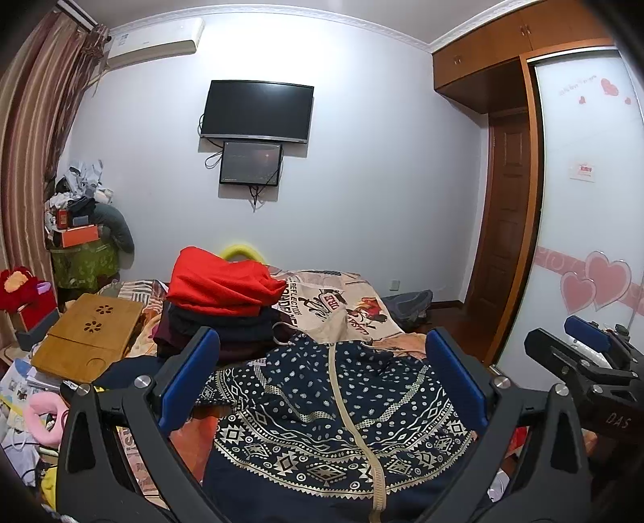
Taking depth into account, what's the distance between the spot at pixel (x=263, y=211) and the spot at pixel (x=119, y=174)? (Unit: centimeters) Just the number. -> 116.2
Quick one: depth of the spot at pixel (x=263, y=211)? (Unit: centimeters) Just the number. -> 156.4
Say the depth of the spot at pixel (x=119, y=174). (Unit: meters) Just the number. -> 1.248
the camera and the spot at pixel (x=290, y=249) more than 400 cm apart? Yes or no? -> No
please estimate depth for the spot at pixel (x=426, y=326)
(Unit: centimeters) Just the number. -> 178.8
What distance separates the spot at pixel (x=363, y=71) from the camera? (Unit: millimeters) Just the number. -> 1373
